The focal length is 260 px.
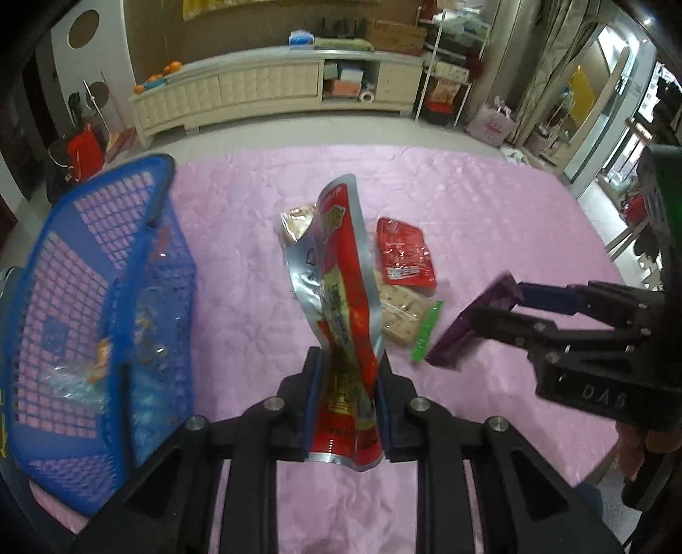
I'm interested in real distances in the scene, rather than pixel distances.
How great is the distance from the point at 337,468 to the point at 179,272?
0.202 meters

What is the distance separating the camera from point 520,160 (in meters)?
1.255

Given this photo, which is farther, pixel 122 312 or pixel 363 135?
pixel 363 135

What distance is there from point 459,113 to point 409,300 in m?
1.662

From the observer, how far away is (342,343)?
0.101 m

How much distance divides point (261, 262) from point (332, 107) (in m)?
1.402

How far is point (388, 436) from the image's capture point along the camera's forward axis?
0.067 meters

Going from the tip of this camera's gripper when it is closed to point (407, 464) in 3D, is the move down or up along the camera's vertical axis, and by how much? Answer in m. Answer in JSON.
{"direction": "down", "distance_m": 0.102}

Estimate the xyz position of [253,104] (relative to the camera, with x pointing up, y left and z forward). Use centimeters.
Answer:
(98.1, 49.3, 109.4)

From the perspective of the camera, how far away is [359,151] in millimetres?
352

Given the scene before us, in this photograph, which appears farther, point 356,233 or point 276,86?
point 276,86

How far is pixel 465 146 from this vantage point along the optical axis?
4.132ft

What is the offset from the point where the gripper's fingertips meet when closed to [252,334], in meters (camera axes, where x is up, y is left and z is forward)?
(-0.005, 0.077, 0.074)

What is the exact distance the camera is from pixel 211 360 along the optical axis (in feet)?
0.618

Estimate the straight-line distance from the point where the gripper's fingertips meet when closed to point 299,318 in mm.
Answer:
94

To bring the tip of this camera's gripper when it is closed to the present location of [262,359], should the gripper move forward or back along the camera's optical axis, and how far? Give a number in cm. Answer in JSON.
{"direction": "forward", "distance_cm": 6.4}

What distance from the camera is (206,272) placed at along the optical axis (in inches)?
9.01

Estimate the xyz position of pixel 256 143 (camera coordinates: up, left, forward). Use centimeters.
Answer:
(68.3, 42.4, 106.0)

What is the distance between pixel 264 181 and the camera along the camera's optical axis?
0.301 m

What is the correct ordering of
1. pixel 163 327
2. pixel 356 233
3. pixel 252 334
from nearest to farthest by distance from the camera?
pixel 356 233, pixel 163 327, pixel 252 334

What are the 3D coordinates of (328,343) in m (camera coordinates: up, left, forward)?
(-0.025, 0.007, 0.111)

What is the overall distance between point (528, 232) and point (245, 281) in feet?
1.238

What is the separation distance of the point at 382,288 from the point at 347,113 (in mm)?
1468

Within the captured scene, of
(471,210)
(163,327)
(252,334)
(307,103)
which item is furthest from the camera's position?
(307,103)

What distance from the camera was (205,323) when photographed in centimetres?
20.3

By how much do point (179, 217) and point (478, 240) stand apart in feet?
1.190
